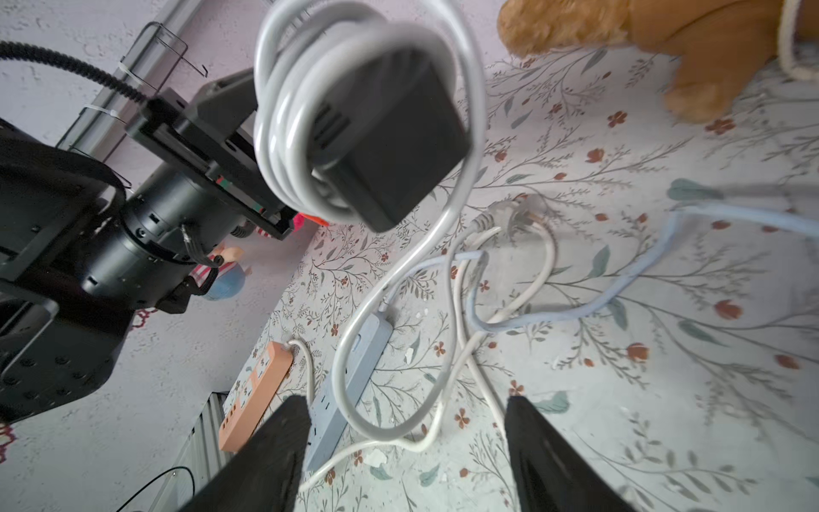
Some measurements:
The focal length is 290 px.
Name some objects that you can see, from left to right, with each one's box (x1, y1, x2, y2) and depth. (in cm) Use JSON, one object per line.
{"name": "orange power strip", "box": [219, 341, 293, 452], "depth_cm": 44.6}
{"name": "white power strip", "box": [305, 312, 393, 471], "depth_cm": 32.1}
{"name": "brown plush toy", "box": [497, 0, 819, 122], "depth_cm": 20.1}

